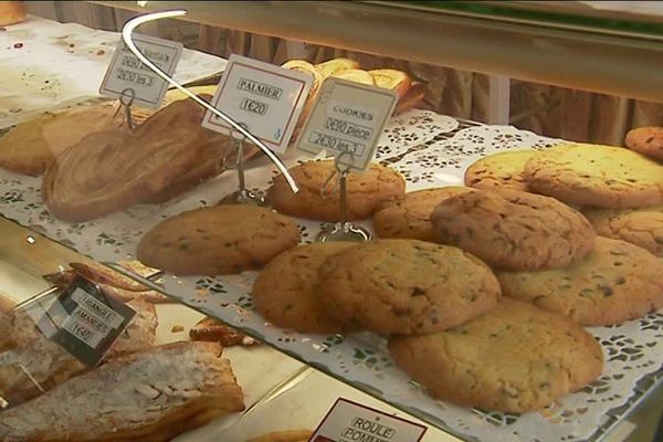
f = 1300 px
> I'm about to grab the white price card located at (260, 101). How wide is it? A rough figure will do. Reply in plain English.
The real width of the white price card located at (260, 101) is roughly 6 cm.
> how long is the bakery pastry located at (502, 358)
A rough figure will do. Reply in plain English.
Measured end to end, the bakery pastry located at (502, 358) is approximately 11 cm.
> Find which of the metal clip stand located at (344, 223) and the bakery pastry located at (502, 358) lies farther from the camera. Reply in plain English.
Between the metal clip stand located at (344, 223) and the bakery pastry located at (502, 358), the one lying at greater depth is the metal clip stand.
